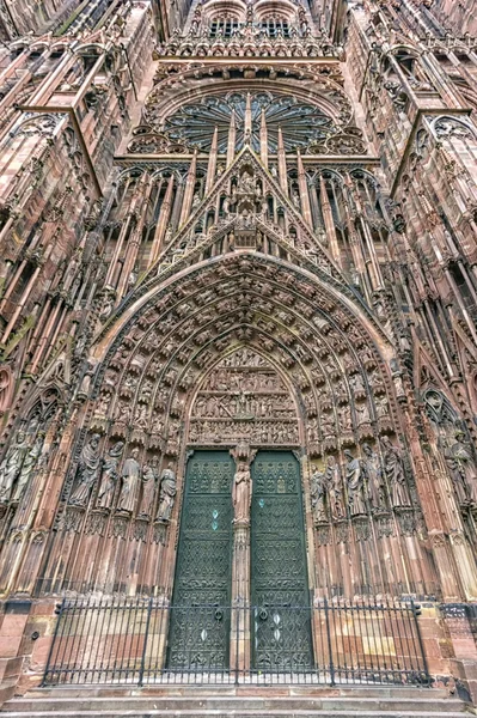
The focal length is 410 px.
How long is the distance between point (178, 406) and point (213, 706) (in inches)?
198

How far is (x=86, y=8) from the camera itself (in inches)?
618

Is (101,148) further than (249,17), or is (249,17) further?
(249,17)

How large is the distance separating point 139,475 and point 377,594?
13.9 feet

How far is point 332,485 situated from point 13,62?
46.5ft

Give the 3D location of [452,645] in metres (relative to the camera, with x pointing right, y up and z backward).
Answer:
(2.78, -3.72, -5.34)

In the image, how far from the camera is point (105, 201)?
10.6m

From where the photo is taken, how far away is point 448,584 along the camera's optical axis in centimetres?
561

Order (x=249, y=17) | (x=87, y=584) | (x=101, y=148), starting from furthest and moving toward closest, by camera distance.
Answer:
(x=249, y=17)
(x=101, y=148)
(x=87, y=584)

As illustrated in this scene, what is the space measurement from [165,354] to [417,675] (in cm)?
652

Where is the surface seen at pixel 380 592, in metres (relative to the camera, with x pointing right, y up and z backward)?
(2.13, -3.50, -6.16)

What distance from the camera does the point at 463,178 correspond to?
24.8ft

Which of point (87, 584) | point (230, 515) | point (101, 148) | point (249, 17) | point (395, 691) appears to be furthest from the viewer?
point (249, 17)

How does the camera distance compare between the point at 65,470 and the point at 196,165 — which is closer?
the point at 65,470

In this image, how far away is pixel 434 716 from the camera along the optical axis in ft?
14.4

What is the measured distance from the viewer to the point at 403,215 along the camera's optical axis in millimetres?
9641

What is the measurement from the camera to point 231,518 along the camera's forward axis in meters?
7.61

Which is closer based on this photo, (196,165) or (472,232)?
(472,232)

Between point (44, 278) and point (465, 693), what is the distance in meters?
8.84

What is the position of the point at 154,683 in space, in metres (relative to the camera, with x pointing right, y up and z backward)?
(-1.08, -4.19, -5.31)

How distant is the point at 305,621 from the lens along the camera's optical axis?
6777 mm

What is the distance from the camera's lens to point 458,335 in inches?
270

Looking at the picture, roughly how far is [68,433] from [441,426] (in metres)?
6.14
